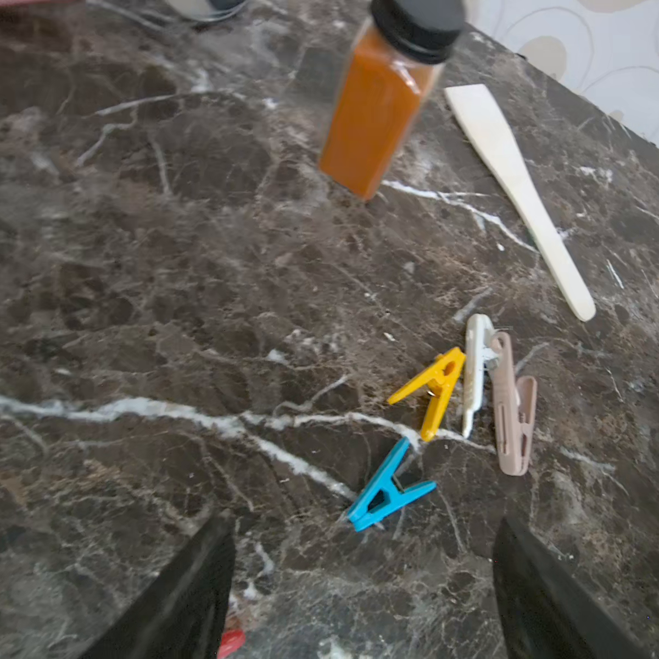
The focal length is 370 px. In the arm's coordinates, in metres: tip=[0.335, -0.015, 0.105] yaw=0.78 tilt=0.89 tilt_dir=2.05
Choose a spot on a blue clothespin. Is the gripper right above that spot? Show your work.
Blue clothespin: pixel (386, 490)
Going straight down, the gripper lands at: (295, 510)
Offset right in the picture ~ 0.045 m
Offset up in the picture ~ 0.007 m
Picture right, in the arm's axes = (cos(yaw), sin(yaw)) = (cos(0.78), sin(0.78)) = (0.711, 0.703)
Picture up, in the arm's axes = (-sin(yaw), cos(yaw)) = (-0.703, 0.711)
Move = offset right * picture right + offset up * picture up = 0.045 * (0.711, 0.703) + 0.007 * (-0.703, 0.711) = (0.027, 0.037) m
Goal = tip + move = (0.335, -0.015) + (0.027, 0.037) = (0.362, 0.022) m
Distance to move = sqrt(0.027**2 + 0.037**2) = 0.046 m
Lined up (within 0.02 m)? 0.046 >= 0.02, so no
